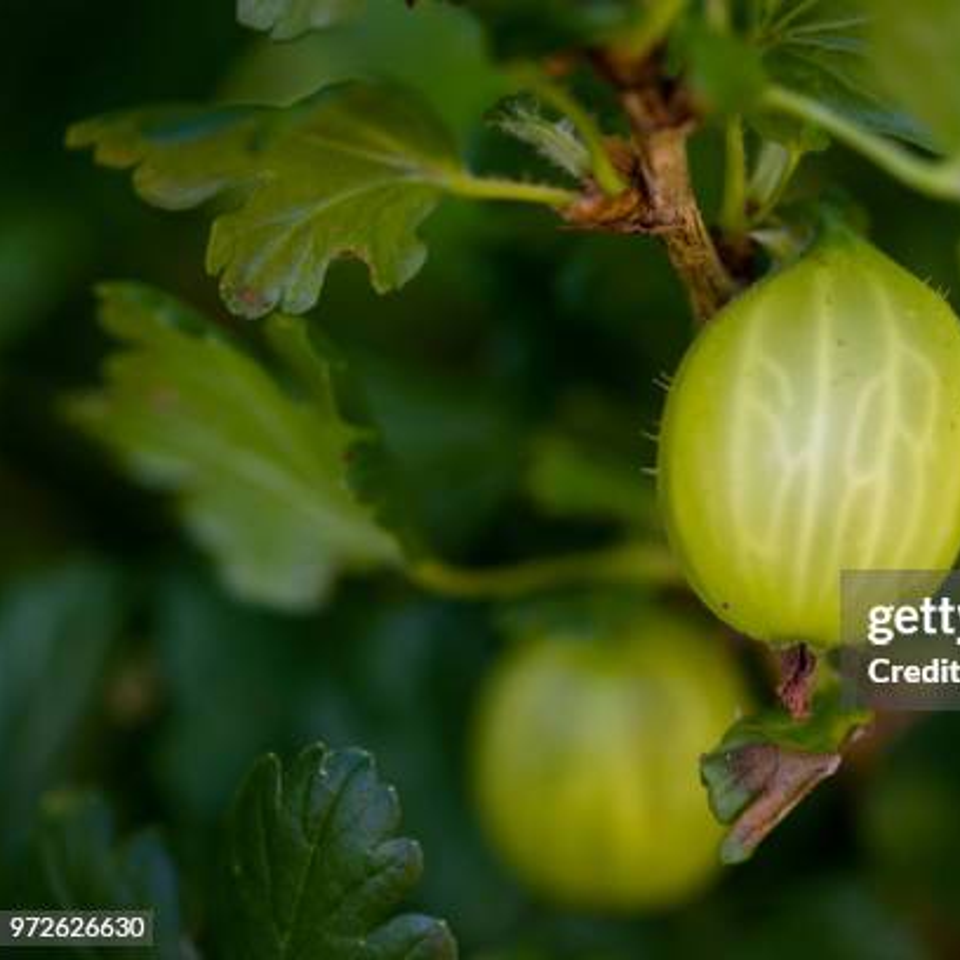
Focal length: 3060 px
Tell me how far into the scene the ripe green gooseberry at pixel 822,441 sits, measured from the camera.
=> about 15.4 cm
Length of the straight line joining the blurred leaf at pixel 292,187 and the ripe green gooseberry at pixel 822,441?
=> about 3.3 cm
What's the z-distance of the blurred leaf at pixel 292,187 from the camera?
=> about 16.4 cm
